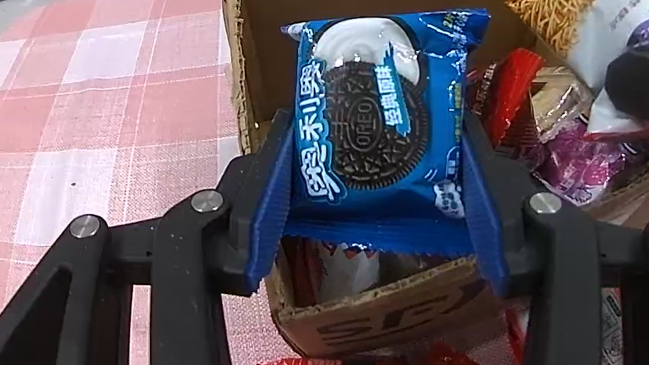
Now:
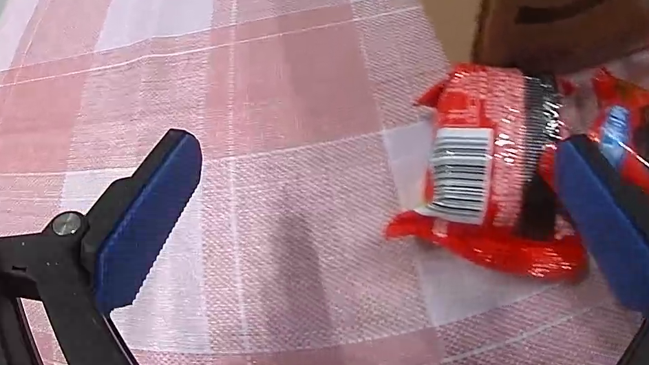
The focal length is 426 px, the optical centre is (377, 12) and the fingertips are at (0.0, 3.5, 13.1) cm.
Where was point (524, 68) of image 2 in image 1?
[347, 359]
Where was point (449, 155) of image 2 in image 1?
out of view
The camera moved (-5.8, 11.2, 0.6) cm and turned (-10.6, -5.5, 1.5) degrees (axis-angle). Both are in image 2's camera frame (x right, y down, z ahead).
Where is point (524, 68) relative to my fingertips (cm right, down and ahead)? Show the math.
Same point in image 1: (347, 359)
Lens distortion: too large to triangulate
Estimated depth ~ 17.3 cm
Right of the camera ~ 6.3 cm
Down from the camera ~ 2.4 cm
From the fingertips = (right, down, depth) - fingertips = (6.3, 2.4, 17.3) - (0.0, 3.5, 13.1) = (6.3, -1.1, 4.2) cm
Between the fingers? no
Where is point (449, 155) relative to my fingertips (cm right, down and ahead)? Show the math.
Same point in image 1: out of view, so can't triangulate
Estimated depth ~ 13.4 cm
Right of the camera ~ 2.4 cm
Down from the camera ~ 4.7 cm
From the fingertips = (right, down, depth) - fingertips = (2.4, 4.7, 13.4) - (0.0, 3.5, 13.1) = (2.4, 1.2, 0.3) cm
Between the fingers? maybe
